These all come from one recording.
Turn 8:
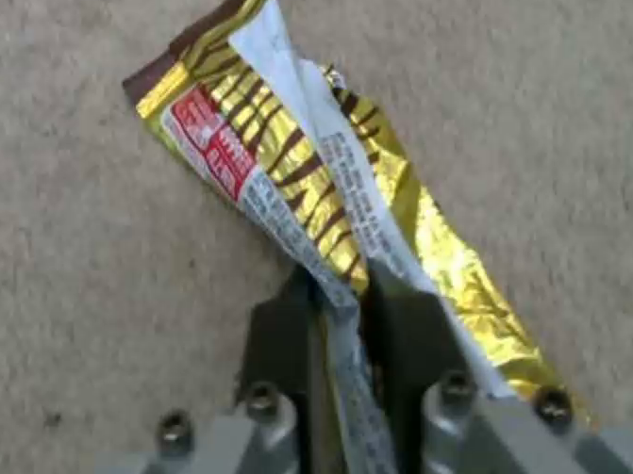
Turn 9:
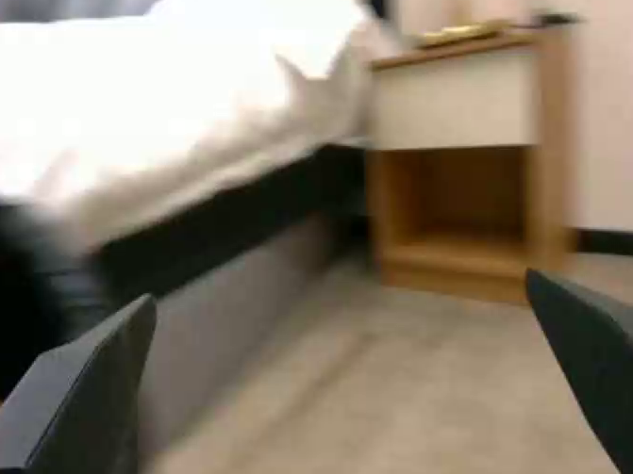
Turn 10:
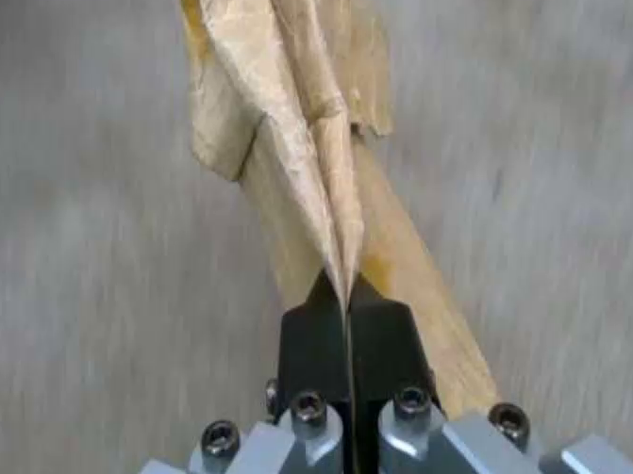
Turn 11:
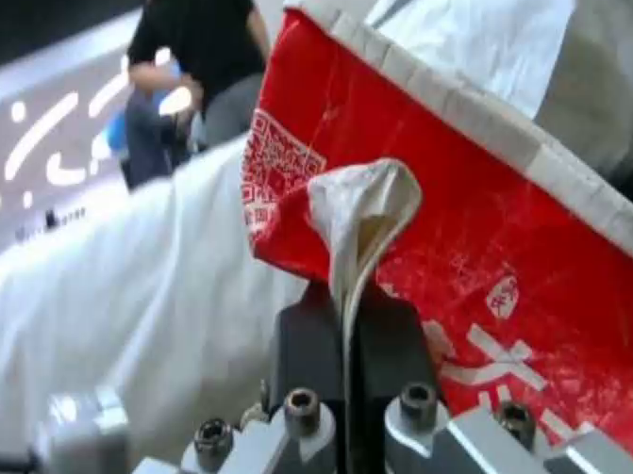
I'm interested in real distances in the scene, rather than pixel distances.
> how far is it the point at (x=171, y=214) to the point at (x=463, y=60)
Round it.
0.41 meters or so.
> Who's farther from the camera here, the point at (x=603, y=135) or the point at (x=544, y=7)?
I'd go with the point at (x=603, y=135).
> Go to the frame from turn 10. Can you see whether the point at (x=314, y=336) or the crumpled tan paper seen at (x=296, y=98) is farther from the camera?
The crumpled tan paper seen at (x=296, y=98) is more distant.
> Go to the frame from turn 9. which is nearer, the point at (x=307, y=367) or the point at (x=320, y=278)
The point at (x=307, y=367).
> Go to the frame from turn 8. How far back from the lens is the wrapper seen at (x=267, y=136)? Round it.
Looks like 0.13 meters.
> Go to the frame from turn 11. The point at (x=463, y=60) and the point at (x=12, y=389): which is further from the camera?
I think the point at (x=463, y=60).
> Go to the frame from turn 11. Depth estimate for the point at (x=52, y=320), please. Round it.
About 0.49 meters from the camera.
